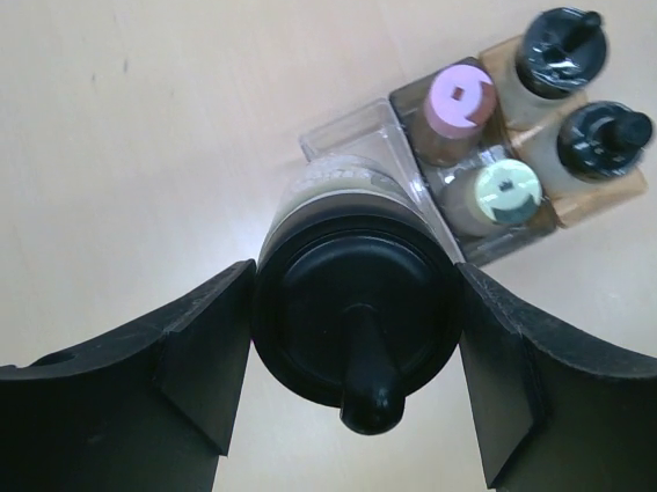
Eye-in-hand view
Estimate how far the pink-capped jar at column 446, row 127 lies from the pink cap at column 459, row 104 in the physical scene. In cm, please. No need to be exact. 2 cm
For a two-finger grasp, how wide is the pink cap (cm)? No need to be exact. 5 cm
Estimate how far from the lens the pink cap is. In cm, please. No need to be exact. 32 cm
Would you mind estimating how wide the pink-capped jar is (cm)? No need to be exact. 5 cm
